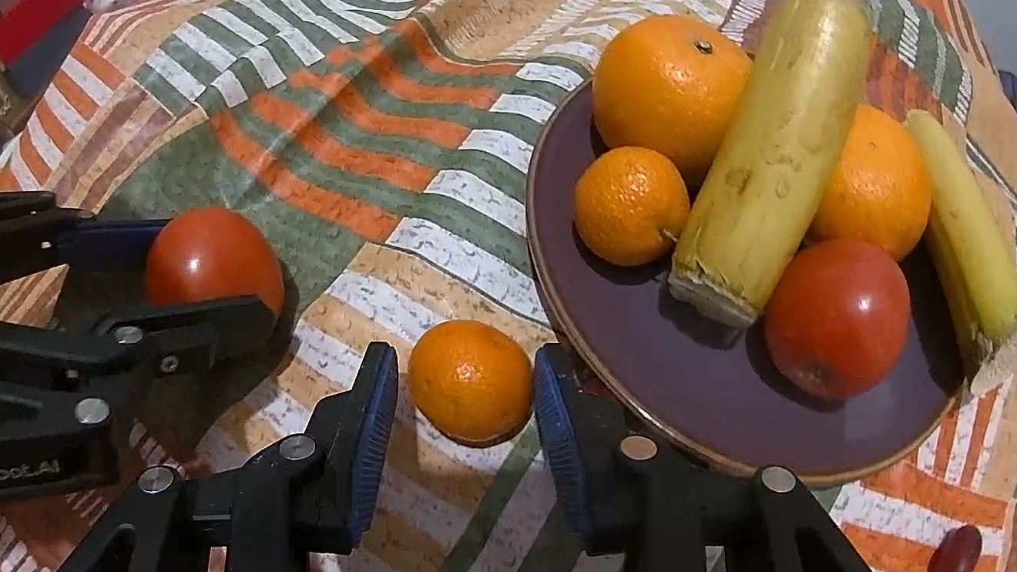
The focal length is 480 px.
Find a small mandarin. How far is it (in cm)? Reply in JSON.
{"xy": [629, 201], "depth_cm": 13.1}
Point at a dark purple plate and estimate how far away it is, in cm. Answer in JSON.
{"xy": [705, 411], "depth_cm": 11.6}
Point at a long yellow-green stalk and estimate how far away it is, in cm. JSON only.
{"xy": [773, 147], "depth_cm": 10.3}
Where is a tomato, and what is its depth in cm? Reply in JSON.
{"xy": [835, 317], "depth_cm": 9.4}
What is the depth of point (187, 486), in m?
0.066
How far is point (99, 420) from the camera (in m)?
0.065
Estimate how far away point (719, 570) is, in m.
0.090
